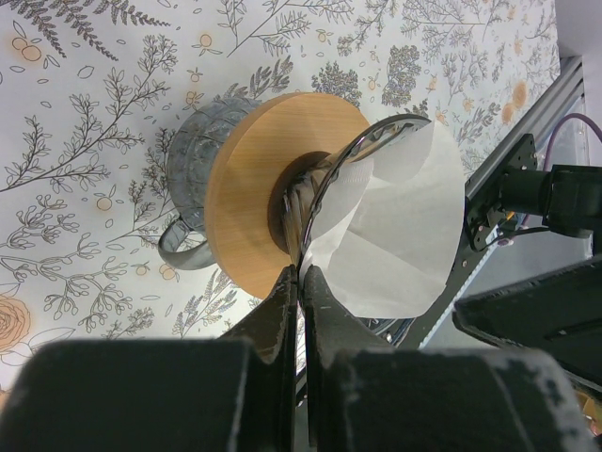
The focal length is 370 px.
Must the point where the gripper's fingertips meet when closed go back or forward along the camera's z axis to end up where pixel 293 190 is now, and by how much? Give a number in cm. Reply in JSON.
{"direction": "forward", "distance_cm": 3.1}

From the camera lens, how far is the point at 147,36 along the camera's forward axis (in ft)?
0.787

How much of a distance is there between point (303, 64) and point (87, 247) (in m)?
0.220

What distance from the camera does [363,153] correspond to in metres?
0.149

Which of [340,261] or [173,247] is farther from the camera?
[173,247]

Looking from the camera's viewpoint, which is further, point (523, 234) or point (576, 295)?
point (523, 234)

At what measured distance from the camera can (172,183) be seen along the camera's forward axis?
0.264m

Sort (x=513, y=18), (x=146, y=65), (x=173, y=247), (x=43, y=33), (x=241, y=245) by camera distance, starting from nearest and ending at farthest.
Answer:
(x=241, y=245) → (x=43, y=33) → (x=146, y=65) → (x=173, y=247) → (x=513, y=18)

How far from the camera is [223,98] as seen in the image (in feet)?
0.914

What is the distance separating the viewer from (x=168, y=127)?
259mm

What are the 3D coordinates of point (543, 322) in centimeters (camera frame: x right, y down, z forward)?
(9.5, 3.8, 14.6)

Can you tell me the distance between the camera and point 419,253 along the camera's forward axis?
0.626 feet

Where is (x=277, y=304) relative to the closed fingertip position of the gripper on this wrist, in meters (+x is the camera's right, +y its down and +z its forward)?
(-0.006, 0.002, -0.048)

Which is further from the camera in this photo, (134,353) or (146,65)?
(146,65)

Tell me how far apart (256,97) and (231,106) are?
0.028m

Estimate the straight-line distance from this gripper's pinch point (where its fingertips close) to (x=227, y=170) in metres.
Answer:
0.061

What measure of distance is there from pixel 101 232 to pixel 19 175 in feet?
0.183

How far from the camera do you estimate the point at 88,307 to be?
0.826 feet

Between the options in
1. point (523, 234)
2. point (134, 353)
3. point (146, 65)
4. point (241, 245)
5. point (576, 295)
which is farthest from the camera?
point (523, 234)

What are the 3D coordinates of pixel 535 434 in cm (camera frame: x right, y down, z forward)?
(1.8, 1.6, 2.9)

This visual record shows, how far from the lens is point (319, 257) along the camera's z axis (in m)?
0.145

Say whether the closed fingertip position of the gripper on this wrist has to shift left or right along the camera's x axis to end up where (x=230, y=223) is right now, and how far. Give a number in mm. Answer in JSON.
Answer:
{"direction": "left", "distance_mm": 34}

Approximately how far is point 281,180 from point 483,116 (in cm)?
41.4

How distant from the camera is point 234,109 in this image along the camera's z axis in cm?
27.2

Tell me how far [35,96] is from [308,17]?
0.694 feet

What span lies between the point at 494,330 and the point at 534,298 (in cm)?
2.1

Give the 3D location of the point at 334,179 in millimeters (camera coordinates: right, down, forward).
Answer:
(11, -19, 144)
